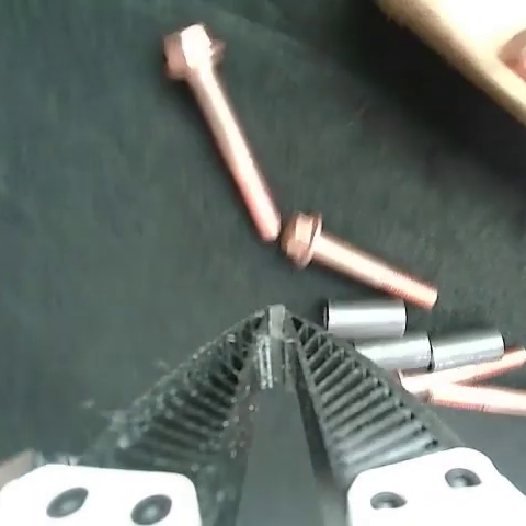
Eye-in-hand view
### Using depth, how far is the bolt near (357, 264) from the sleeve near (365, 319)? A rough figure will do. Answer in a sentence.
They're about 1in apart.

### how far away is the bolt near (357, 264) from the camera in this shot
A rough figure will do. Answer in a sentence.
The bolt near (357, 264) sits about 7in away.

